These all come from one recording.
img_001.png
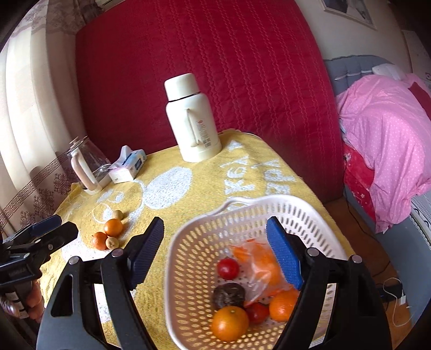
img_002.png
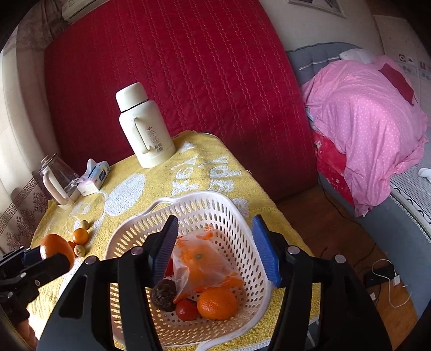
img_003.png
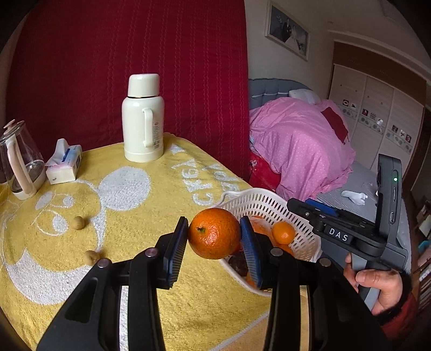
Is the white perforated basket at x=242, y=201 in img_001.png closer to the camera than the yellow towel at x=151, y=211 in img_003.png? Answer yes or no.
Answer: yes
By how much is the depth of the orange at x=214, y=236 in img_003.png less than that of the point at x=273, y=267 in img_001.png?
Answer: 0.039 m
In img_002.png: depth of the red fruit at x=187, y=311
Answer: 0.127 m
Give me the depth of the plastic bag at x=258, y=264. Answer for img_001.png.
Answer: 0.148 m
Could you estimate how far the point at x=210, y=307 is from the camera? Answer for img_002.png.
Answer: 0.119 m
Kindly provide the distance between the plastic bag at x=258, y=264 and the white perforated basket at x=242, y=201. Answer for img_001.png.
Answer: 0.078 m
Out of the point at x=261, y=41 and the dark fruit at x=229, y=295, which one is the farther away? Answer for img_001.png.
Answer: the point at x=261, y=41
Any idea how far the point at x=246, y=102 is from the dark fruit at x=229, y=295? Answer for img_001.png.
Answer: 0.924 m
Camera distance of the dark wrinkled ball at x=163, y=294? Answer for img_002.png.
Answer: 0.145 m
